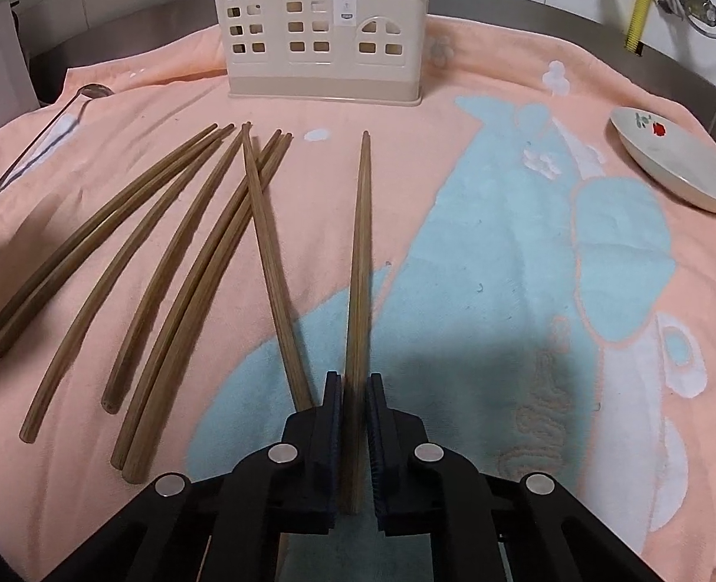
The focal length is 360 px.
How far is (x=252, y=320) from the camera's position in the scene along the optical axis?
147mm

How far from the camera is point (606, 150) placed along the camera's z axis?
10.64 inches

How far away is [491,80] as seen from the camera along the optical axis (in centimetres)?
34.6

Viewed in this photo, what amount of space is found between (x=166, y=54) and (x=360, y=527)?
529 mm

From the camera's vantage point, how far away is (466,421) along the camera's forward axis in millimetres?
122

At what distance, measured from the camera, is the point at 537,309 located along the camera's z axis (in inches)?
6.01

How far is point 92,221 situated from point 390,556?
0.801 feet

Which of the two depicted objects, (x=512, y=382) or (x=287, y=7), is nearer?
(x=512, y=382)

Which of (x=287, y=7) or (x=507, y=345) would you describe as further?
(x=287, y=7)

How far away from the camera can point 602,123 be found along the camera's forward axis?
301mm

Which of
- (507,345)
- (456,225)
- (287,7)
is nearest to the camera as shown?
(507,345)

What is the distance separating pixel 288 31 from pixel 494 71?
0.769ft

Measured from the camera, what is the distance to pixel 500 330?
0.479 ft

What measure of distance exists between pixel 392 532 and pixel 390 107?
0.311 meters

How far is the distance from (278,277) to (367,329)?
1.85 inches

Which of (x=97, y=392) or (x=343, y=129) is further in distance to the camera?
(x=343, y=129)

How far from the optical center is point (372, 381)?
0.380ft

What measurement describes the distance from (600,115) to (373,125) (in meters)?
0.274

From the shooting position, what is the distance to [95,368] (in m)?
0.128

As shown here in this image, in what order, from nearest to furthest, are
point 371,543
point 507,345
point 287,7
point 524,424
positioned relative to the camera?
1. point 371,543
2. point 524,424
3. point 507,345
4. point 287,7

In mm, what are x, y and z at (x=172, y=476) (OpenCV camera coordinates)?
(-40, 40, 64)

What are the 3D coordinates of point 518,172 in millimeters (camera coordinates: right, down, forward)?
(112, -83, 228)

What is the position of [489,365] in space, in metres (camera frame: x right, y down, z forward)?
(0.052, 0.029, 0.136)
